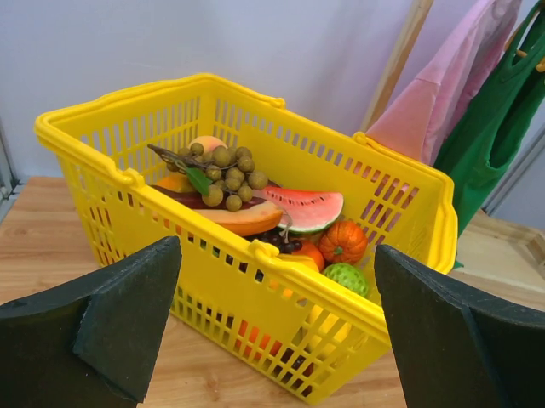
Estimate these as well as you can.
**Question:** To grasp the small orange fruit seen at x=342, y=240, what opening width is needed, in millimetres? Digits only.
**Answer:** 80

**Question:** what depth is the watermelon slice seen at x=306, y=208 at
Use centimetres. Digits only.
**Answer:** 52.1

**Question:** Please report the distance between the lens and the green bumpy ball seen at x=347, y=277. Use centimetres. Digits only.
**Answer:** 49.9

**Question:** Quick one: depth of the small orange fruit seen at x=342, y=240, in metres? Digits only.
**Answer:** 0.531

